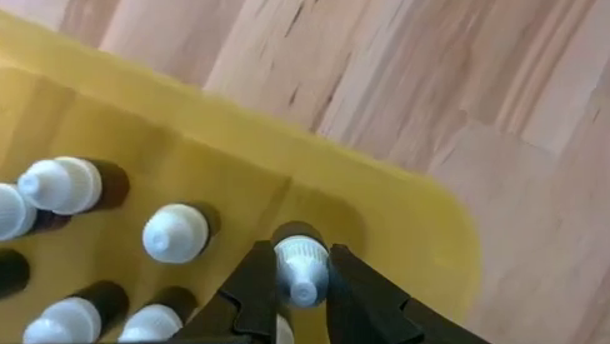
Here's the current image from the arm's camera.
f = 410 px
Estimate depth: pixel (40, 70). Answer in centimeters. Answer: ~15.0 cm
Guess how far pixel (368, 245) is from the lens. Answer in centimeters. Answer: ~15.4 cm
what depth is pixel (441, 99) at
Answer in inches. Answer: ~6.3 in
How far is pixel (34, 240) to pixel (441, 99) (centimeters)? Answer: ~16.5 cm
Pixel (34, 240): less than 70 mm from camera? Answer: Nope
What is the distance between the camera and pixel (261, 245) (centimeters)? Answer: ~10.2 cm
